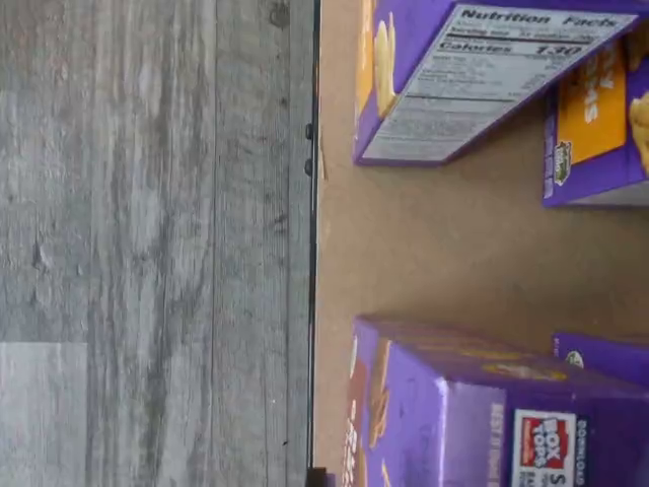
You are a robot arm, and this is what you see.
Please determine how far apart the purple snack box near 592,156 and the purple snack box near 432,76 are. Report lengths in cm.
It's about 13.2 cm.

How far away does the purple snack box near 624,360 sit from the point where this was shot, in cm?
25.9 cm, roughly.

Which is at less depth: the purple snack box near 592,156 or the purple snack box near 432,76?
the purple snack box near 432,76

